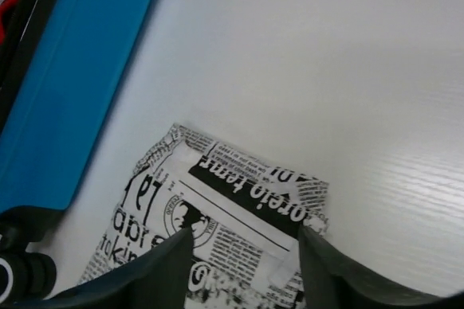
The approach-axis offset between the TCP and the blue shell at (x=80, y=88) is 19.4 centimetres.
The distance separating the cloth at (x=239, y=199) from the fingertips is 8.9 centimetres.
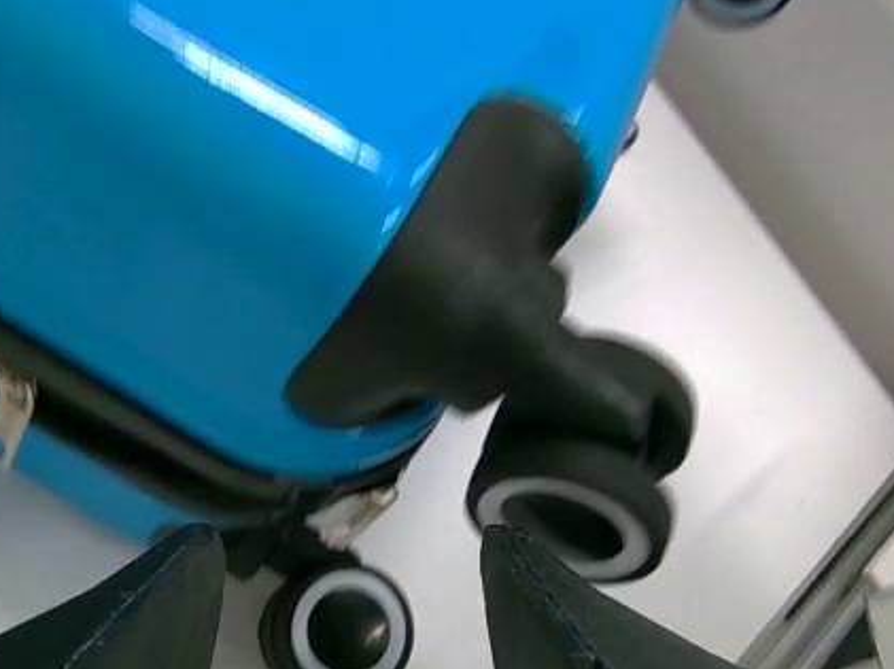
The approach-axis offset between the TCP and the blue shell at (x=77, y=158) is 7.5 centimetres.
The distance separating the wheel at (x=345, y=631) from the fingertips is 17.6 centimetres.
